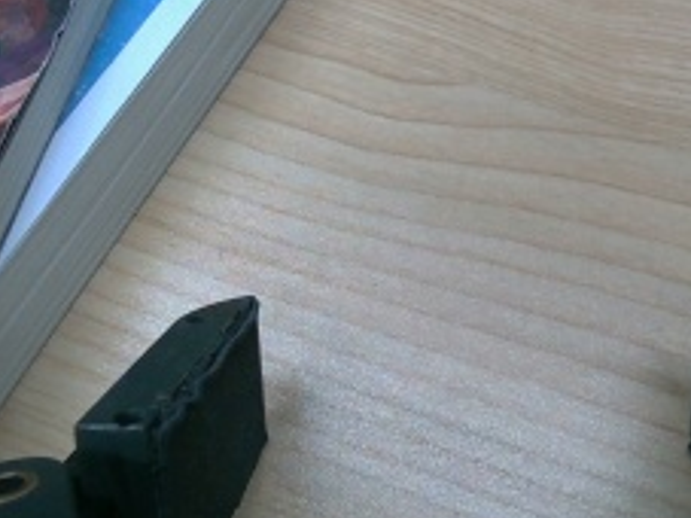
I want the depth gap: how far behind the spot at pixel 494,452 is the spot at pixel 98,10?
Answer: 1.0 inches.
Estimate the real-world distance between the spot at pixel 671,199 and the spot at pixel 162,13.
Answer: 3.9 inches.
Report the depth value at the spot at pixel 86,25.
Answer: 4.8 inches.
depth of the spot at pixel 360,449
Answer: 4.0 inches.
